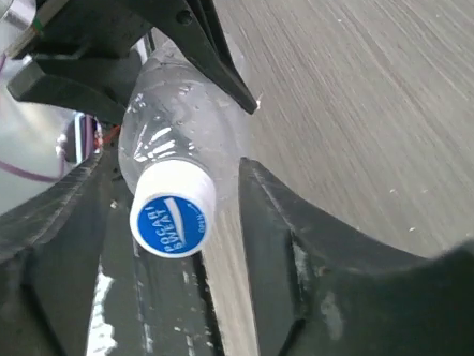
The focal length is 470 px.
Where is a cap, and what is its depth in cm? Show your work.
Position in the image: (174, 206)
Endpoints: (162, 256), (185, 160)
Size in pixels = √((185 - 162)² + (256 - 160)²) = 99 px
True size ≈ 3.6 cm
Depth = focal length · true size / size in pixels = 470 · 3.6 / 99 = 17.1 cm
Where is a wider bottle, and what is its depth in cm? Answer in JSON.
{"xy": [183, 136], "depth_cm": 19.7}
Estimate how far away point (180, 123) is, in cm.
20.2
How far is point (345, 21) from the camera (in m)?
0.493
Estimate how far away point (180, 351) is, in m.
0.391
